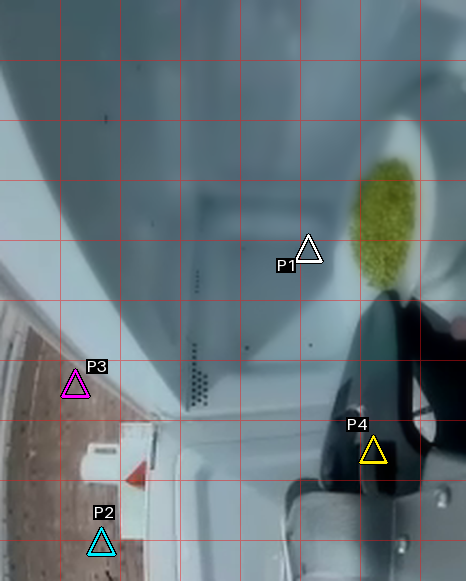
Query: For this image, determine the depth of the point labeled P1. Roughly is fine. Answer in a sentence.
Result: The point labeled P1 is at a depth of 36 centimetres.
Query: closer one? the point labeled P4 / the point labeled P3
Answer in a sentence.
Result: Measured from the camera, the closer of the point labeled P4 and the point labeled P3 is the point labeled P4.
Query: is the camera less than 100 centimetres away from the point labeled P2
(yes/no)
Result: no
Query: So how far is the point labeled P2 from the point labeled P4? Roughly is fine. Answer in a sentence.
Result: Measured in 3D, the distance from the point labeled P2 to the point labeled P4 is 220 centimetres.
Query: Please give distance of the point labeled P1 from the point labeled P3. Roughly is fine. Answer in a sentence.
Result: The point labeled P1 and the point labeled P3 sit about 210 centimetres from each other.
